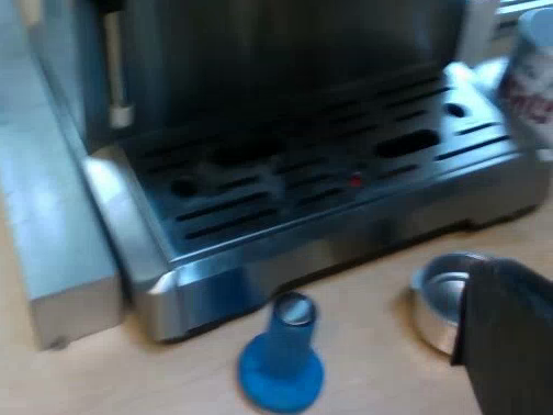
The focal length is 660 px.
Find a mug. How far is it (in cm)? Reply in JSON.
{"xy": [531, 86], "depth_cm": 52.7}
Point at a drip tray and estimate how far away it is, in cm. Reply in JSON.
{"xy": [323, 184], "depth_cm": 44.1}
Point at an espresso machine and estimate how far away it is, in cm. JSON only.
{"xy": [290, 53], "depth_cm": 47.9}
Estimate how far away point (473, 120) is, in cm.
49.7
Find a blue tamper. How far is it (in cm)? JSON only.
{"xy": [281, 367], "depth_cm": 36.8}
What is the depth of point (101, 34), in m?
0.399
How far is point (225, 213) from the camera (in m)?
0.418
